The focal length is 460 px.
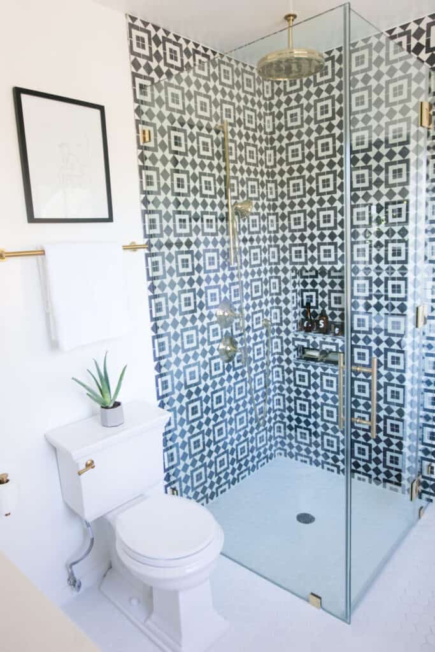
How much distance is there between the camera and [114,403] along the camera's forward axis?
2.06 meters

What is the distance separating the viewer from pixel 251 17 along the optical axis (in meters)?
2.23

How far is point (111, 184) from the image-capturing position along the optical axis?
2.15 metres

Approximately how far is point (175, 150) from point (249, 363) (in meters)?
1.10

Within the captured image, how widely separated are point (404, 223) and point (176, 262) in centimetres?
110

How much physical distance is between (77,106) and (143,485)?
171 cm

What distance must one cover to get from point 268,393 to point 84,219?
118 centimetres

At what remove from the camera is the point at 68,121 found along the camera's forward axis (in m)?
1.95

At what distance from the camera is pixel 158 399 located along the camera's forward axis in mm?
2445

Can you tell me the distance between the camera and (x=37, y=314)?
1905mm

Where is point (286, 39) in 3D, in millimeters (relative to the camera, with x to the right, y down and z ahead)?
(268, -1117, 1797)

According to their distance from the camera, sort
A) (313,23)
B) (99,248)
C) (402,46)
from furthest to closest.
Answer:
(402,46)
(99,248)
(313,23)

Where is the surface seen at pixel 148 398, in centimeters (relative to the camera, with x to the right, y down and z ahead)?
(-36, 38, 240)

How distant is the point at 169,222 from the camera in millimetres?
2305

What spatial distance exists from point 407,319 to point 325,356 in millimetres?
597

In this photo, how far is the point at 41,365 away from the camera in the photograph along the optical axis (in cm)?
194

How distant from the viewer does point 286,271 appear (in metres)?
2.05

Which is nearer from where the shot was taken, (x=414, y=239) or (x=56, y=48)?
(x=56, y=48)

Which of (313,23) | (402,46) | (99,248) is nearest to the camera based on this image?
(313,23)

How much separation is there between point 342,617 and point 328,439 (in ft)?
2.32

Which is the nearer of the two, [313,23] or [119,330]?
[313,23]

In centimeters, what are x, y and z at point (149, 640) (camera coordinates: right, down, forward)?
(-27, 127, 186)
